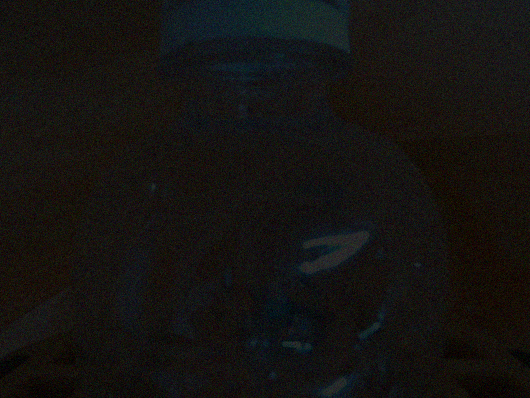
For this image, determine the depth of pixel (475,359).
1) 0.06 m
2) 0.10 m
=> 1
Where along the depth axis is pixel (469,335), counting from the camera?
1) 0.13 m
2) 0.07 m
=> 2
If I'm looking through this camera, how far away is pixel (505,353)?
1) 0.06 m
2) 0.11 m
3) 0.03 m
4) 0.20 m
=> 1
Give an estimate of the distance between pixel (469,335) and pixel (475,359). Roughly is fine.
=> 0.01 m
